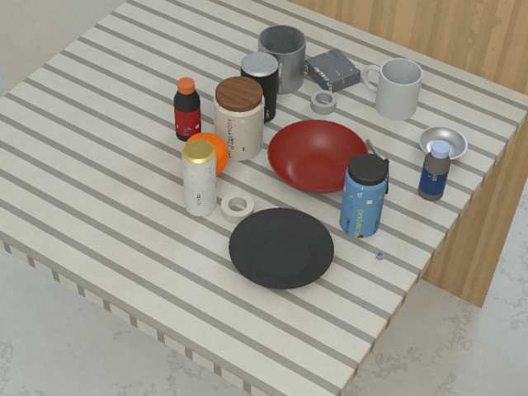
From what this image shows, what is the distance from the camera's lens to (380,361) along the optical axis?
7.534 feet

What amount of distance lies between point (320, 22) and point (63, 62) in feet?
1.734

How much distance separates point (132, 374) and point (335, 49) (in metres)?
0.989

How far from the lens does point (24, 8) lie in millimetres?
2436

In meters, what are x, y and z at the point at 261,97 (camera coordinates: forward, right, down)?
(1.530, -0.003, -0.169)

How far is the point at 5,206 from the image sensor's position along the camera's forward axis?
59.63 inches

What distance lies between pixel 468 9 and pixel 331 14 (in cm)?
34.0

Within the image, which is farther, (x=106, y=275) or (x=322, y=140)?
(x=322, y=140)

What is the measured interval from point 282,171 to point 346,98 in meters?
0.245

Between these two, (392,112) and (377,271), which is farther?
(392,112)

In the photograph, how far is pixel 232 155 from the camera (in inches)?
62.40

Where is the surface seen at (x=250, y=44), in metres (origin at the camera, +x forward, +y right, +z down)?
(1.826, -0.027, -0.310)

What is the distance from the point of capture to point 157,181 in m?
1.562

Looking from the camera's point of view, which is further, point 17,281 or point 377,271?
point 17,281

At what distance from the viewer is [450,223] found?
1.514m

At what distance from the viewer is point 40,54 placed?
253.4cm

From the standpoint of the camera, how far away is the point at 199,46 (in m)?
1.816
